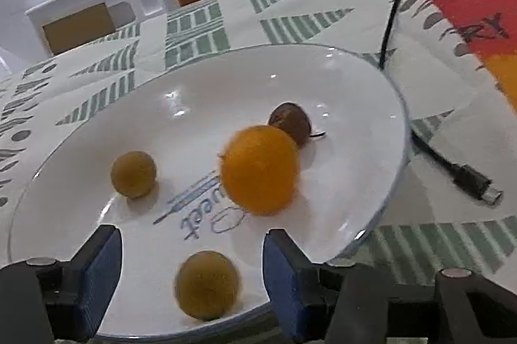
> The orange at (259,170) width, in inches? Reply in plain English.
The true width of the orange at (259,170) is 1.4 inches.
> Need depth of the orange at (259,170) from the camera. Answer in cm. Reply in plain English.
The camera sees the orange at (259,170) at a depth of 22.8 centimetres.
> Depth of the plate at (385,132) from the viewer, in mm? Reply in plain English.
Relative to the camera, the plate at (385,132) sits at a depth of 226 millimetres.
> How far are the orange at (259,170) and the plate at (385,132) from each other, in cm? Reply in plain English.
In the real scene, the orange at (259,170) and the plate at (385,132) are separated by 5.9 centimetres, point to point.
